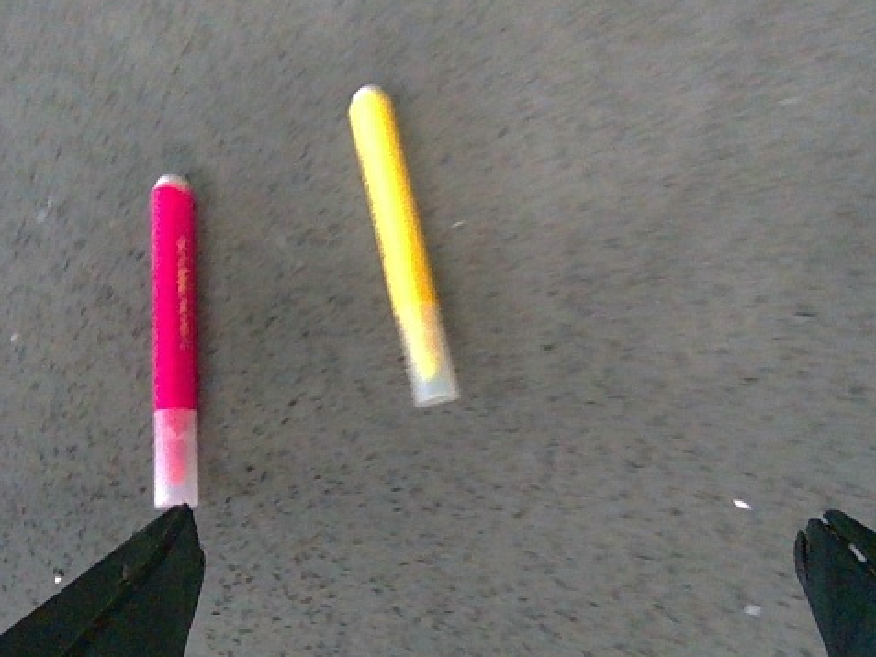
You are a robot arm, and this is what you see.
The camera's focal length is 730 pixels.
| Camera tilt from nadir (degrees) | 21° |
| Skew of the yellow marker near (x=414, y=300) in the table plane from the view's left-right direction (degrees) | 77° |
